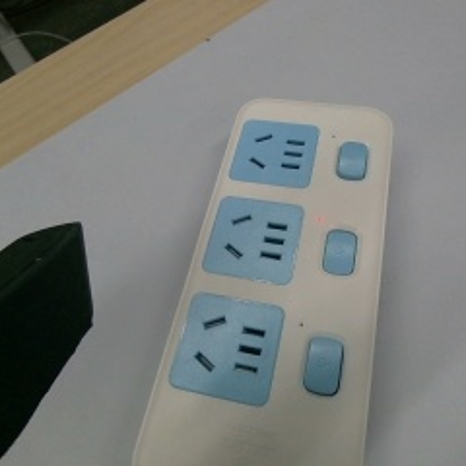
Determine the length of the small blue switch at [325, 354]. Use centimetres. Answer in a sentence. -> End to end, the small blue switch at [325, 354] spans about 1.7 centimetres.
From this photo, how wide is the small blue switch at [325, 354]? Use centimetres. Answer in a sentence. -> For the small blue switch at [325, 354], the width is 1.1 centimetres.
